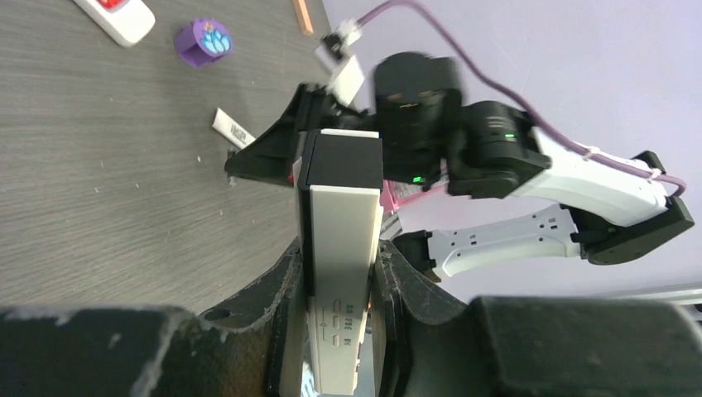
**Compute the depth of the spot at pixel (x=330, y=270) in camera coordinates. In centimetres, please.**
11.8

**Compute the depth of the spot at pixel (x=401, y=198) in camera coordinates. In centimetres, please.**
71.0

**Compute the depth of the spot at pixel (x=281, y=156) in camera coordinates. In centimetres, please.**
35.3

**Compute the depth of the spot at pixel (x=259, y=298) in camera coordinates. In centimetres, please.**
8.3

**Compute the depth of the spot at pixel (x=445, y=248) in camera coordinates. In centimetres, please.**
52.3

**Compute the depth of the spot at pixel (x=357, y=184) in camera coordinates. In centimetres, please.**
9.8

